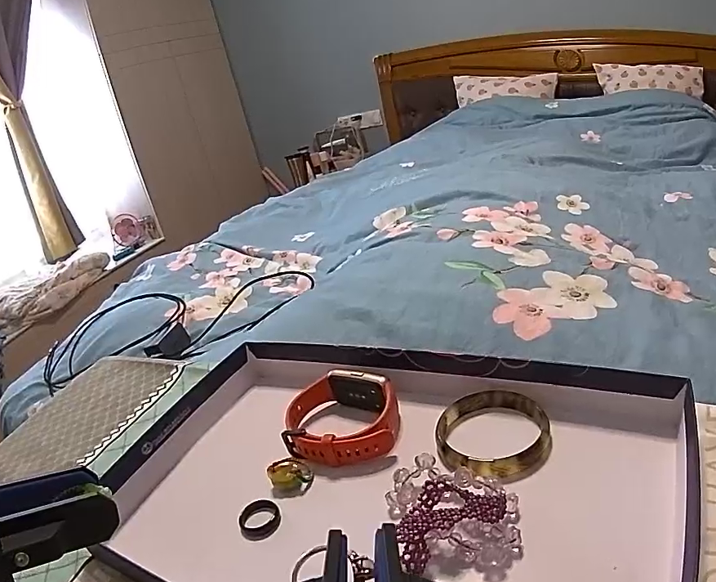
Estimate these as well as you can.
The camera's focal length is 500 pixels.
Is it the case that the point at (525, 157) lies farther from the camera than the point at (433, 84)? no
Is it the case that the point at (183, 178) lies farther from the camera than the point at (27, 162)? yes
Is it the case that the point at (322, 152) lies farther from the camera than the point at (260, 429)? yes
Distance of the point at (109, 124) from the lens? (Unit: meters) 2.25m
